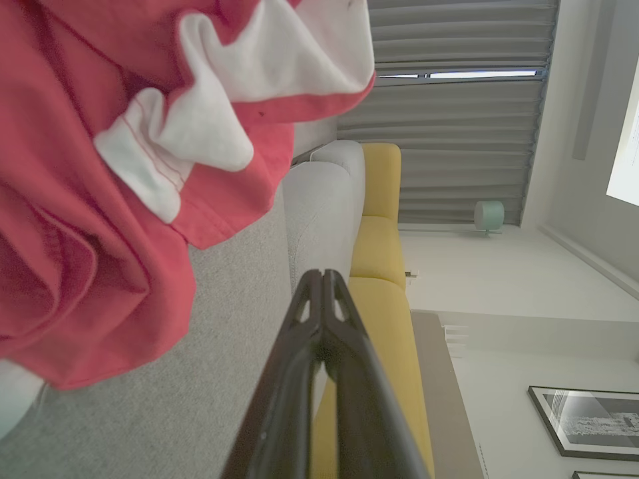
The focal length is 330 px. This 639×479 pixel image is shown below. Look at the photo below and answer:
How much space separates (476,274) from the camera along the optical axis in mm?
2536

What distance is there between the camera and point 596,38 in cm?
285.8

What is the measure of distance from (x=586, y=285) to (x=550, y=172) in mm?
1538

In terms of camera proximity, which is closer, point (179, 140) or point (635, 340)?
point (179, 140)

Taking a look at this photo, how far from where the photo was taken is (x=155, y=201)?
10.9 centimetres

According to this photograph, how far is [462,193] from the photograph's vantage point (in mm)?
3676

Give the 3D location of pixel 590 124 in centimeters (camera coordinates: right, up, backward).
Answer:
(247.3, 105.3, -292.4)

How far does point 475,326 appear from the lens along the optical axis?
2.034 meters

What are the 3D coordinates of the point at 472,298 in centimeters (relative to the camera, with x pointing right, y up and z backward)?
(104.8, -40.4, -219.5)

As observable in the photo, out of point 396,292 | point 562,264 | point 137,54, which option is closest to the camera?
point 137,54

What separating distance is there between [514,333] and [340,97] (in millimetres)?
2340

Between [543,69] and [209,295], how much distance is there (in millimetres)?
4102

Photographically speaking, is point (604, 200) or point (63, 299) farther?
point (604, 200)

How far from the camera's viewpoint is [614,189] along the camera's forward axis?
2.590 meters

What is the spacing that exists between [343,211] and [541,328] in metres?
1.648

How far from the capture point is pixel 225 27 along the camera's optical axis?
10.3cm

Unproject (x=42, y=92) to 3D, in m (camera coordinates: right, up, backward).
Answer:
(-0.069, 0.037, -0.080)

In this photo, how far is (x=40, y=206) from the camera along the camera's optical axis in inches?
3.44

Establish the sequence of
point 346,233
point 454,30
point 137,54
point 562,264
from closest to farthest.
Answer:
point 137,54 < point 346,233 < point 562,264 < point 454,30

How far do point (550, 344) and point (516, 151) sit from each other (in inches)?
88.62

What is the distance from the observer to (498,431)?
1.527m

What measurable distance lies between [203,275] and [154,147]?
0.356 feet

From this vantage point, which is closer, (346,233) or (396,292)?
(346,233)
